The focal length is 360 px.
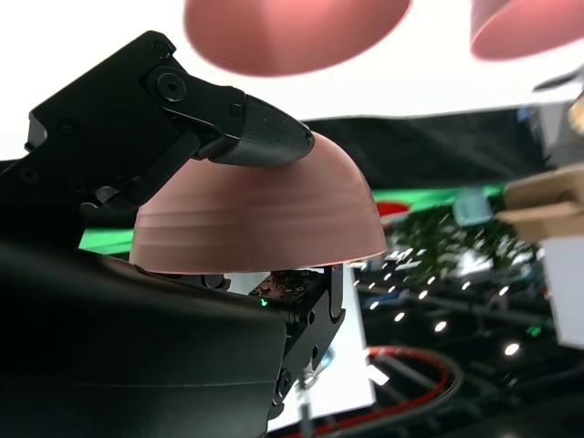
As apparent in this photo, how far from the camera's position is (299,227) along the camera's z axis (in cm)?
11.8

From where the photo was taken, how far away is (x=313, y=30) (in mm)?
256

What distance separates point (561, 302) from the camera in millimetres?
1730

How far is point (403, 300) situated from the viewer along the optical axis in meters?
4.470

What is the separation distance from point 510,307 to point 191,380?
14.530 ft

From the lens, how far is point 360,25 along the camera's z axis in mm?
240

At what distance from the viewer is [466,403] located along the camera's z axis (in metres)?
3.125

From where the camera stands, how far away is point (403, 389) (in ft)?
11.710

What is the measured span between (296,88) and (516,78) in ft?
0.959

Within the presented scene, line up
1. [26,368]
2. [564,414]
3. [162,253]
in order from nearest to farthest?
1. [26,368]
2. [162,253]
3. [564,414]

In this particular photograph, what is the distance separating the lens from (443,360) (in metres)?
3.764

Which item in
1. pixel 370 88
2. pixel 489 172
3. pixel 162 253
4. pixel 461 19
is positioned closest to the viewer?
pixel 162 253

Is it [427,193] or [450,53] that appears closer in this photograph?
[450,53]

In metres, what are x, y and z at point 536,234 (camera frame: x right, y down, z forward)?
(1.077, 0.056, 1.590)

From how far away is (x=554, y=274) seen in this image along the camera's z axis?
1.724 m

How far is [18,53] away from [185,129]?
265 mm

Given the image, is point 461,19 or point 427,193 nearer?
point 461,19

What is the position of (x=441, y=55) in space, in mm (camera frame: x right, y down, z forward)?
(154, -175, 375)

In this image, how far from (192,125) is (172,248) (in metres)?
0.049

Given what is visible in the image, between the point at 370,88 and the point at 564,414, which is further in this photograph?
the point at 564,414

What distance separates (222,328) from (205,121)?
0.048 metres

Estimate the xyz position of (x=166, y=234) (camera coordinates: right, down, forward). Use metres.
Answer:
(-0.043, 0.005, 0.122)

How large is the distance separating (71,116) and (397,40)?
0.333 m
